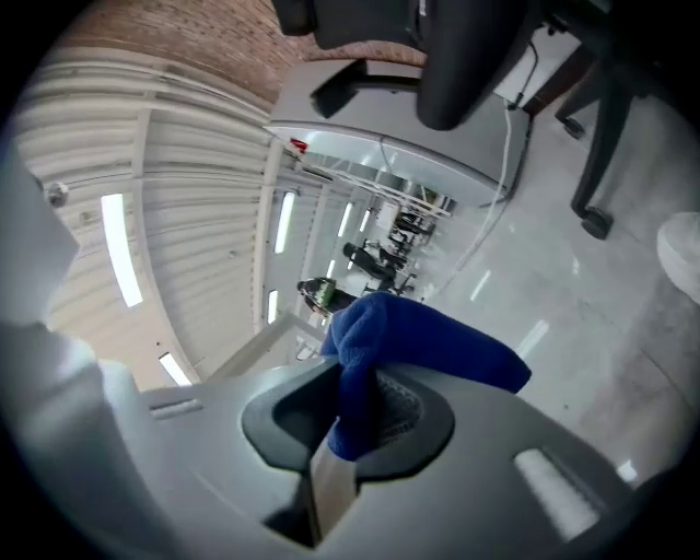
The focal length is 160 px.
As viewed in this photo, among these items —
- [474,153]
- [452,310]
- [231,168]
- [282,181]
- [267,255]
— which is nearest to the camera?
[474,153]

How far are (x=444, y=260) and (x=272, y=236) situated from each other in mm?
3224

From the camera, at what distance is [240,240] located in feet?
8.321

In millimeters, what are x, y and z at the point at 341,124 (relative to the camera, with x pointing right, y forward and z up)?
(-58, 675, 788)

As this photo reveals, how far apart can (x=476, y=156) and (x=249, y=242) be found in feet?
10.970

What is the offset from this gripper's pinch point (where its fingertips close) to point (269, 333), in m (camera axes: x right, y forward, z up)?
(-0.346, 0.529, -0.188)

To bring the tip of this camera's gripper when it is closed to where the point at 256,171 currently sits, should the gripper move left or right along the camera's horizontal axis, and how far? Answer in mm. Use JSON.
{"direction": "left", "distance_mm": 1538}

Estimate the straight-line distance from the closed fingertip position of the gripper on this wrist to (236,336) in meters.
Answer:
4.598

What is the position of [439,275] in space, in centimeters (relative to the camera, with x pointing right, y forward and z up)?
(72.9, 130.5, 0.9)

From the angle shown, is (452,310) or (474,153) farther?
(452,310)

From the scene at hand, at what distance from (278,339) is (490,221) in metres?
1.196

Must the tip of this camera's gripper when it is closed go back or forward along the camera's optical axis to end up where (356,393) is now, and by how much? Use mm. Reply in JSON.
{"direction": "back", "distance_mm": 22}

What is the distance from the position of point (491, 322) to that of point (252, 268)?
372.4 cm

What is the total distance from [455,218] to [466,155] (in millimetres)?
1080

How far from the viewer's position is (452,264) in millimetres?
1104

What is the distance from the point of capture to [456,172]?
594mm

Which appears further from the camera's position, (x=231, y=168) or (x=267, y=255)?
(x=267, y=255)

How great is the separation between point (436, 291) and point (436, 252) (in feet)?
2.398

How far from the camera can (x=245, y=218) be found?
95.58 inches

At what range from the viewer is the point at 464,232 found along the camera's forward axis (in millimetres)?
1085

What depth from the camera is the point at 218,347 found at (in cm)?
292.3

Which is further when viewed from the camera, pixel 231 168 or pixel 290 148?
pixel 290 148

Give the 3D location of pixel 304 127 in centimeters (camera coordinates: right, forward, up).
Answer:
(-27.7, 73.5, 85.2)

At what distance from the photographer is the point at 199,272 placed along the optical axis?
6.618 feet

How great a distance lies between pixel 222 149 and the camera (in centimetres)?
148.9

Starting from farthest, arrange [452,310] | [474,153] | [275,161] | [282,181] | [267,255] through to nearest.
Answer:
[267,255] > [282,181] > [275,161] > [452,310] > [474,153]

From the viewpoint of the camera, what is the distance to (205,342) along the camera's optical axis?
8.262ft
